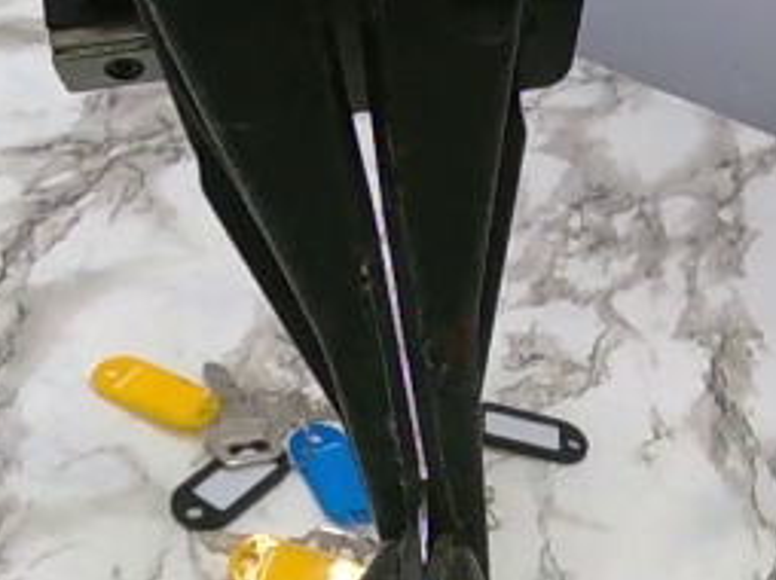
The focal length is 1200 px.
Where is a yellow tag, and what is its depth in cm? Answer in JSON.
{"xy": [135, 383], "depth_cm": 42.7}
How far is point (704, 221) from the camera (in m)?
0.609
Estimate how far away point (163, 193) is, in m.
0.516
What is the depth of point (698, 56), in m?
0.741
